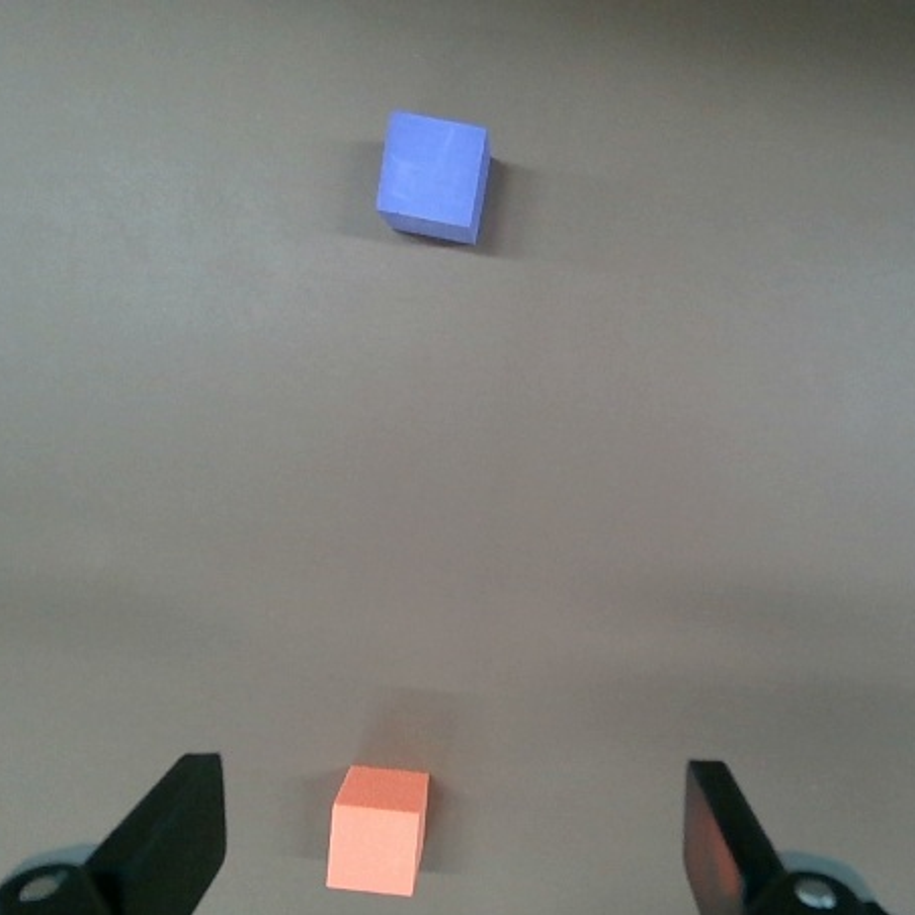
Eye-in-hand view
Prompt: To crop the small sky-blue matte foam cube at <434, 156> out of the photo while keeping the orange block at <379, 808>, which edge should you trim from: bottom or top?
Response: top

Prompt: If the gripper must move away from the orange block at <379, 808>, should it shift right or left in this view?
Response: right

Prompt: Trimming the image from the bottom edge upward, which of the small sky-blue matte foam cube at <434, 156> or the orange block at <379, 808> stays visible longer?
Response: the small sky-blue matte foam cube

